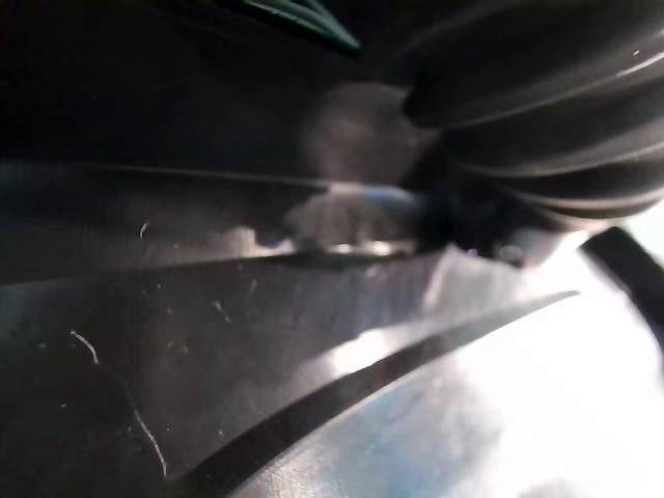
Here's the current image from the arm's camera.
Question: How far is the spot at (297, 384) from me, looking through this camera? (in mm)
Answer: 93 millimeters

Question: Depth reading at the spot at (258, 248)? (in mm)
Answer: 100 millimeters

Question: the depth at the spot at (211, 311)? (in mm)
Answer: 87 millimeters

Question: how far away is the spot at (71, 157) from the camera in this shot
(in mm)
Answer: 77 millimeters

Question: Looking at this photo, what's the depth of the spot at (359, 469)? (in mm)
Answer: 92 millimeters

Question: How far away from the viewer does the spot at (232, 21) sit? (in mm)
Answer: 68 millimeters

